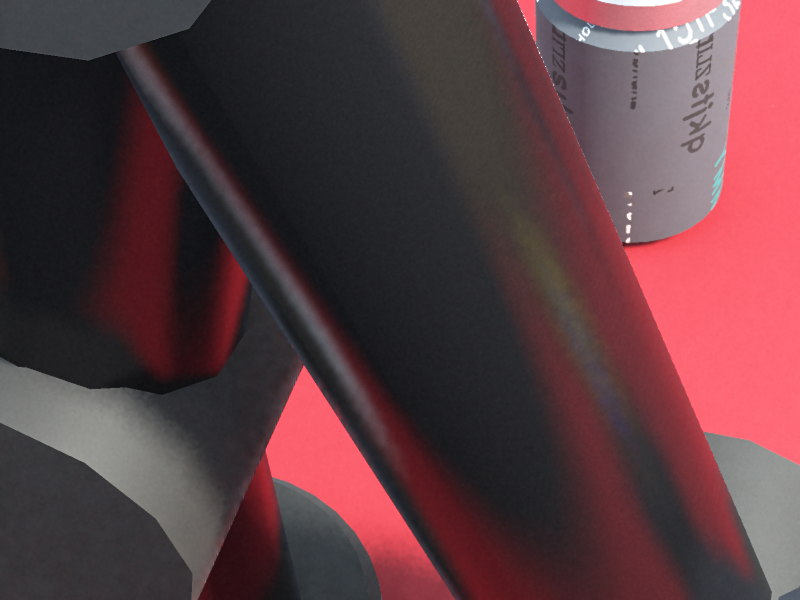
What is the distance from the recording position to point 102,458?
0.34 m

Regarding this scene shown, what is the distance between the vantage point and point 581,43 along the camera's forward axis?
22.19 inches

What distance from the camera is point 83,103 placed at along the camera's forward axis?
0.903 ft

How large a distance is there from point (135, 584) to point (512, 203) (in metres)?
0.15

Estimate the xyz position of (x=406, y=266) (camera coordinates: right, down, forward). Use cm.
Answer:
(0.1, -0.6, 28.2)

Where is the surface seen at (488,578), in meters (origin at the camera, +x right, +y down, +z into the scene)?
(0.020, 0.062, 0.346)

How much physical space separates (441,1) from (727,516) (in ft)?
0.53

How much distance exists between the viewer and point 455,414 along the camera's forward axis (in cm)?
30.7

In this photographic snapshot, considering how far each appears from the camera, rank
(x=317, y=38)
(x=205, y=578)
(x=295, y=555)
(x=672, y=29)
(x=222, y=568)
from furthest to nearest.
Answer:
(x=672, y=29) > (x=295, y=555) > (x=222, y=568) > (x=205, y=578) > (x=317, y=38)

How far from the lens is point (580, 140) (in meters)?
0.60

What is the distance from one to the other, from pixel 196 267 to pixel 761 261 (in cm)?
35.3

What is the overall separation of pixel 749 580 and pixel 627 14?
23.9cm

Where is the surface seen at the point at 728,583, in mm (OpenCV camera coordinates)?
(77, 66, 366)

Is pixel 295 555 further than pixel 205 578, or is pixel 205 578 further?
pixel 295 555

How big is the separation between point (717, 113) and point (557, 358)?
31.6 centimetres

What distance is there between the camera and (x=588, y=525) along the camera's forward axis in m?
0.33

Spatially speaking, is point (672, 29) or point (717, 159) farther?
point (717, 159)

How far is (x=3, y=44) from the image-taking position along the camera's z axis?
245 mm

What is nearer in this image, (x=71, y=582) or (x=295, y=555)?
(x=71, y=582)

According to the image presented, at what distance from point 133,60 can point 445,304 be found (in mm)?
72

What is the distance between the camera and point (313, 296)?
0.958ft

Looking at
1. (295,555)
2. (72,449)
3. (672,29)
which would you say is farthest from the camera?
(672,29)

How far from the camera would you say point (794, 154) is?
0.66 m
